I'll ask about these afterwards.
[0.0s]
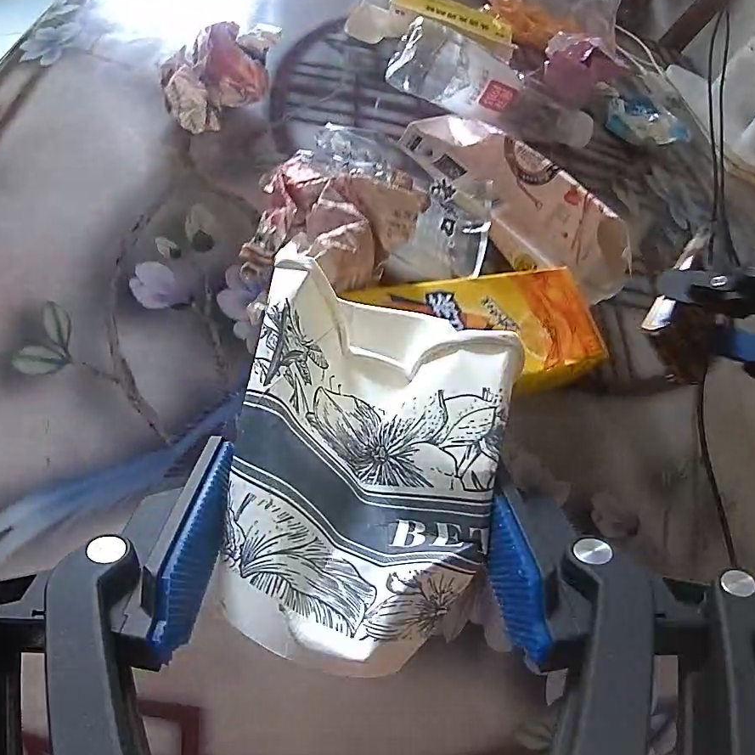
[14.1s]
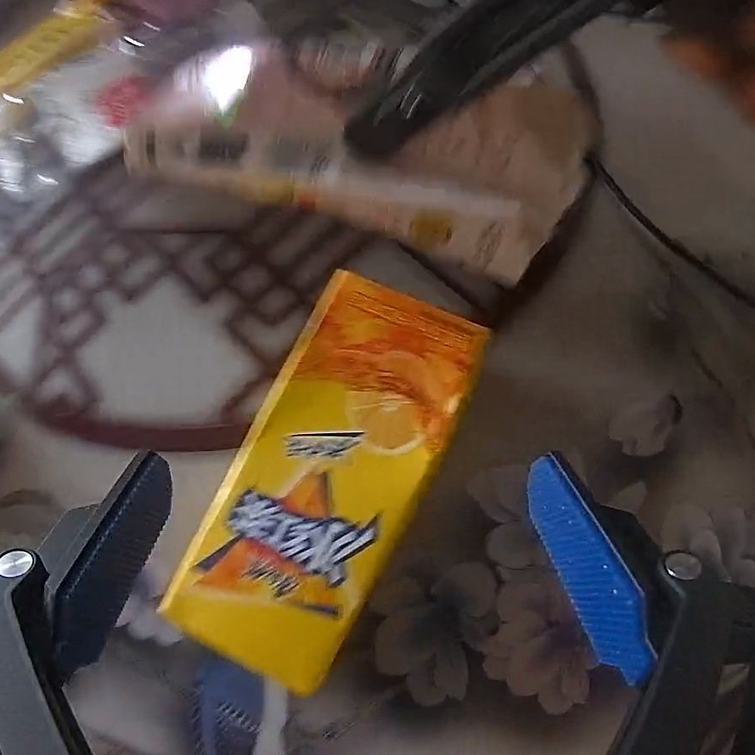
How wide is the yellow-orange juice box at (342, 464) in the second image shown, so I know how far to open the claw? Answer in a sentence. Width-wise, the yellow-orange juice box at (342, 464) in the second image shown comes in at 5.9 cm.
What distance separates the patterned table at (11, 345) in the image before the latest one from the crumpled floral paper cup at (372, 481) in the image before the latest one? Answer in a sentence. Between the patterned table at (11, 345) in the image before the latest one and the crumpled floral paper cup at (372, 481) in the image before the latest one, the distance is 20.8 cm.
